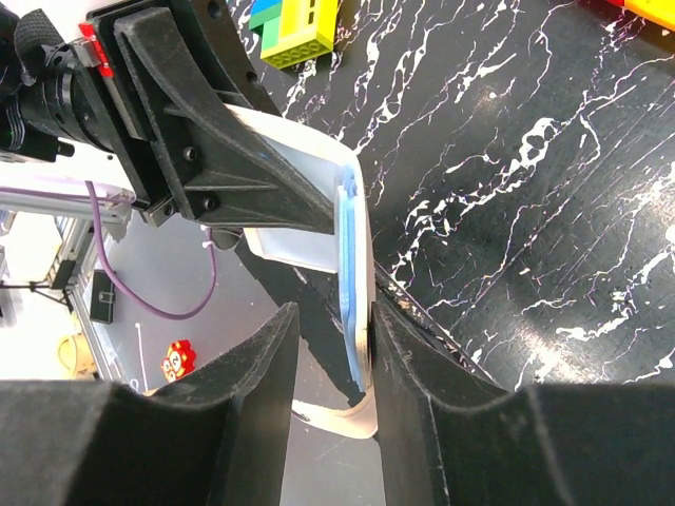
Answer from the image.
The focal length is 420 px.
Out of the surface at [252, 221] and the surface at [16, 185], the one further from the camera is the surface at [16, 185].
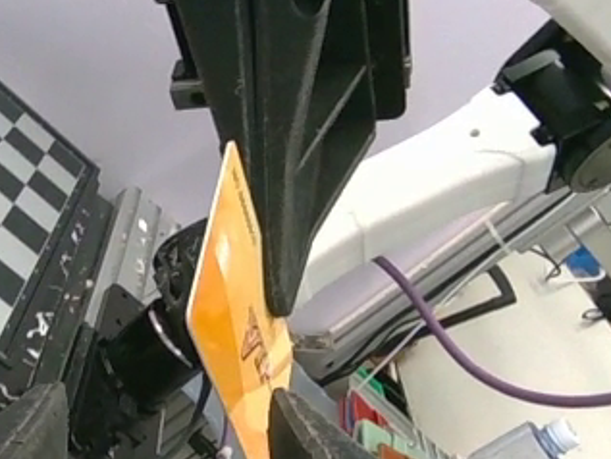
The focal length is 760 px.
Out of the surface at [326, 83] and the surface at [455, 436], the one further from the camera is the surface at [455, 436].
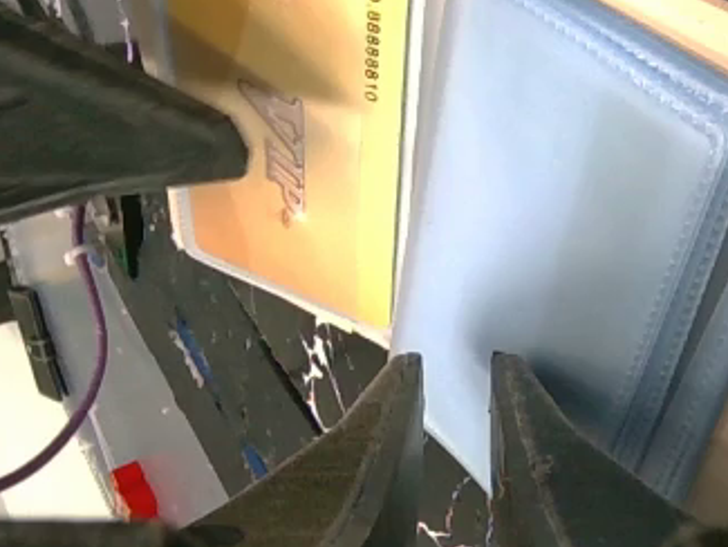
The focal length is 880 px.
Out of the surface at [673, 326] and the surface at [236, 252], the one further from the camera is the surface at [236, 252].
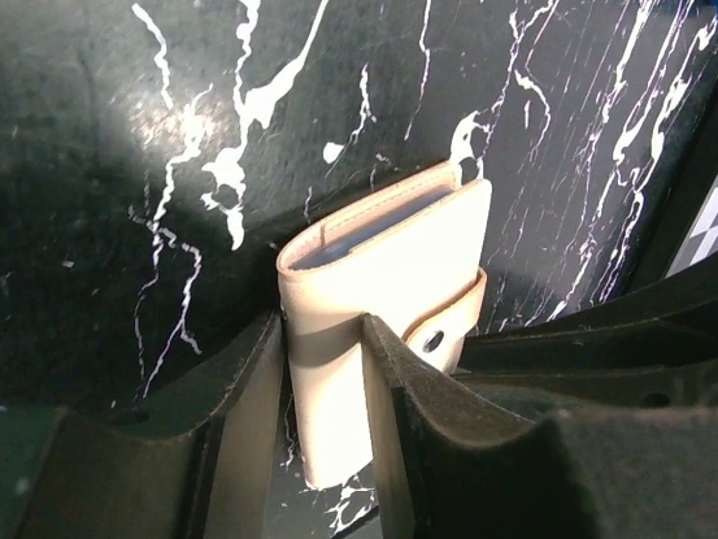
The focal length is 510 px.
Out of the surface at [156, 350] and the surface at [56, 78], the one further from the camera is the surface at [156, 350].
